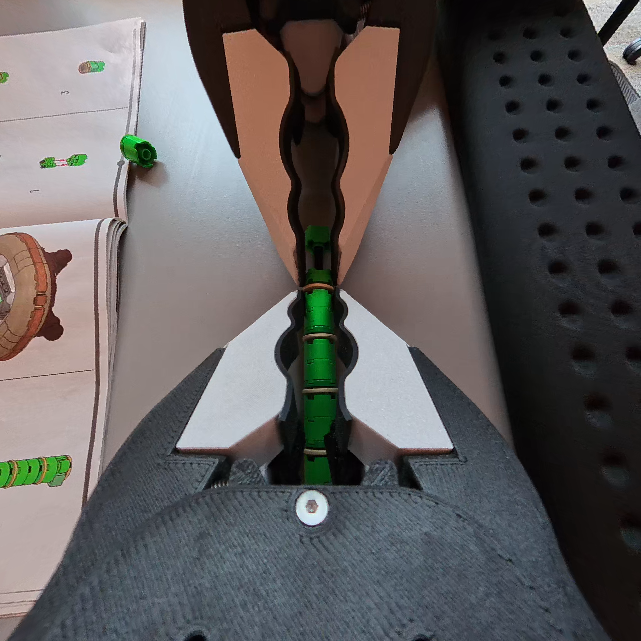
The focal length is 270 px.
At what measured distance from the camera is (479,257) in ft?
0.517

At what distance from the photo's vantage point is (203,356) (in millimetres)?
147

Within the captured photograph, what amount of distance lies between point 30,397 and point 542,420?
0.253 meters

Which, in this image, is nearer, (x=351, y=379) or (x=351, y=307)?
(x=351, y=379)

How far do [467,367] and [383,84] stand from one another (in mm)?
134

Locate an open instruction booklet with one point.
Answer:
[52, 312]

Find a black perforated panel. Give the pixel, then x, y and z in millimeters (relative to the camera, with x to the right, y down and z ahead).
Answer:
(555, 242), at (121, -40, 138)

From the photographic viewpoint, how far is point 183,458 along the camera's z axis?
0.205 feet

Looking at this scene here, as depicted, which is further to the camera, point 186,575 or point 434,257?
point 434,257

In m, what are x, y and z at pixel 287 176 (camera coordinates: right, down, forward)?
(-0.014, -0.064, 0.119)

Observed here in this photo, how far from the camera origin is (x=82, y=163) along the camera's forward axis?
0.182 m

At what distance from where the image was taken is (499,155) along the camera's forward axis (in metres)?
0.156

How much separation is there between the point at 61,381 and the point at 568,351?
9.96 inches

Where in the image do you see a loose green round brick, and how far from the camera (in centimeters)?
[138, 151], 17.5 centimeters

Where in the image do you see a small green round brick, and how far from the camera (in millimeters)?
(317, 235), 148 millimeters

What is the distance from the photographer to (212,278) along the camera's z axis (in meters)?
0.159

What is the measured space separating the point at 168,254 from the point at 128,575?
158 mm

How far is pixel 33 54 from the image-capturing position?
0.215 metres

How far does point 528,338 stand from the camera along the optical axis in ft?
0.426

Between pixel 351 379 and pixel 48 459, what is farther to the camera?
pixel 48 459

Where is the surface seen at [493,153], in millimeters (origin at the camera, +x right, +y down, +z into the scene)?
(101, -98, 157)
